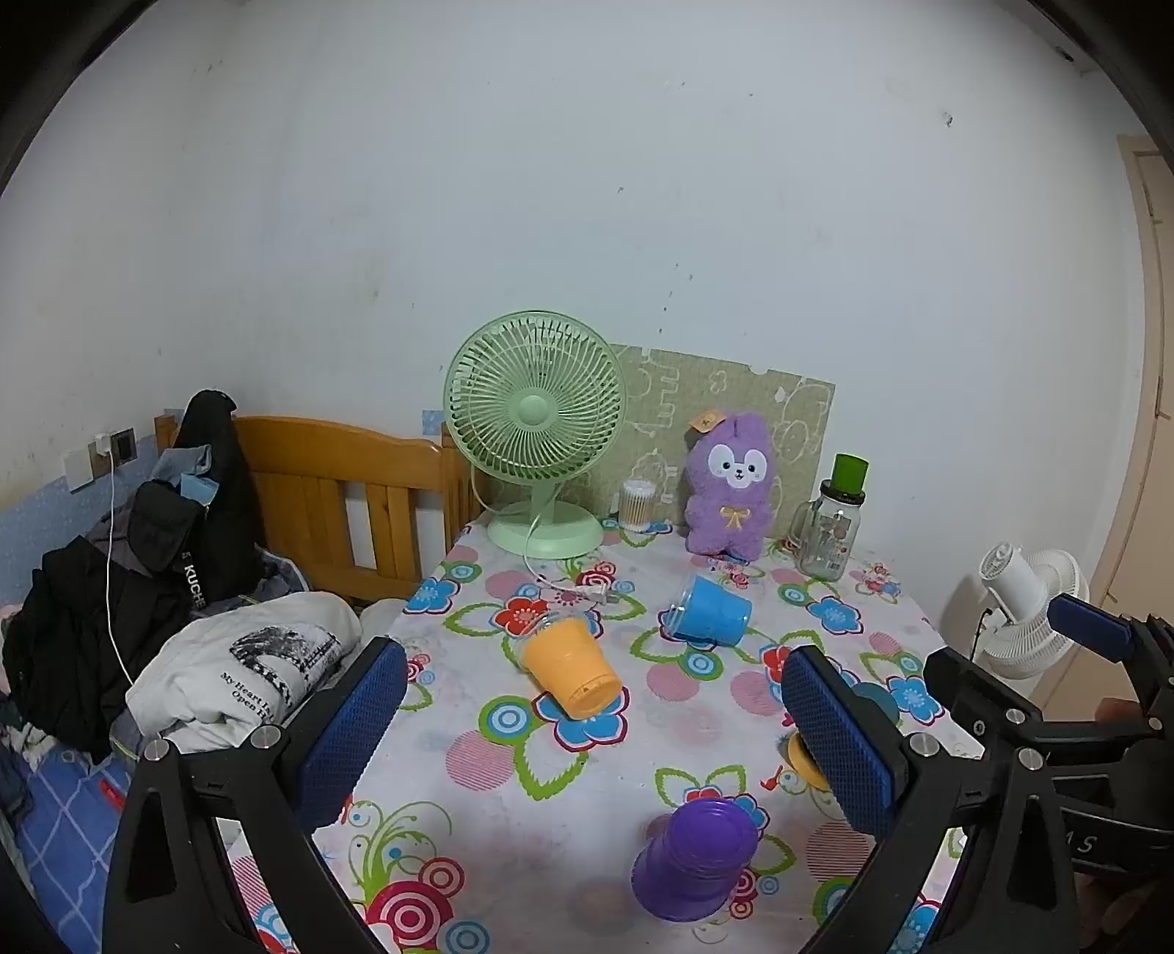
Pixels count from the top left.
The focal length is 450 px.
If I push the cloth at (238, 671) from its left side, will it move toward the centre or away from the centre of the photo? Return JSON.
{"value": "toward the centre"}
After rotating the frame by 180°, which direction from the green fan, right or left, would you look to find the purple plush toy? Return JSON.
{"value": "left"}
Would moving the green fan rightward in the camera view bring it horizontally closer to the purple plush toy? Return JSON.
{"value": "yes"}
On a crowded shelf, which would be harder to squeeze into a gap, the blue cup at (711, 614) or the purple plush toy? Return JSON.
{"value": "the purple plush toy"}
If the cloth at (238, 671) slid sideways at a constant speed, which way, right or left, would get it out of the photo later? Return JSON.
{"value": "right"}
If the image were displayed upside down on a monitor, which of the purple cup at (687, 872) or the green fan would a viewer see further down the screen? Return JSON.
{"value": "the green fan"}
